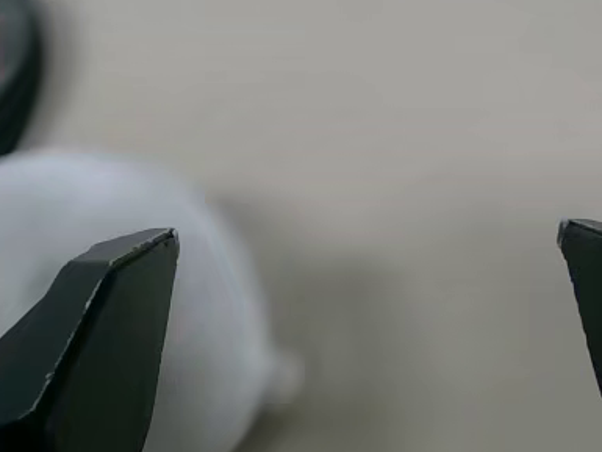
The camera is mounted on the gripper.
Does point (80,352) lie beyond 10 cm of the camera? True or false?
false

